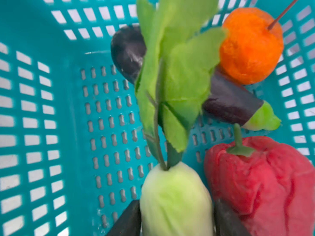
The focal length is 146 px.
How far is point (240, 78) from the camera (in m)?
0.125
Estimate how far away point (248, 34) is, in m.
0.111
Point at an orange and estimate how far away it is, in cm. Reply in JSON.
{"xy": [252, 47], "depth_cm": 11.2}
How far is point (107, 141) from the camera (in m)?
0.129
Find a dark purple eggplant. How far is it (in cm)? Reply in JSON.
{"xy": [229, 99], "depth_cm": 11.5}
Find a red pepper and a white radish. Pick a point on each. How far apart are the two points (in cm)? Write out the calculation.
Red pepper: at (263, 191), depth ≈ 7.9 cm
White radish: at (173, 184), depth ≈ 7.9 cm
Gap in the image plane ≈ 4.9 cm
Depth gap = 7.9 - 7.9 = 0.0 cm
Distance = sqrt(gap in the image plane^2 + depth gap^2) = sqrt(4.9^2 + 0.0^2) = 4.9 cm
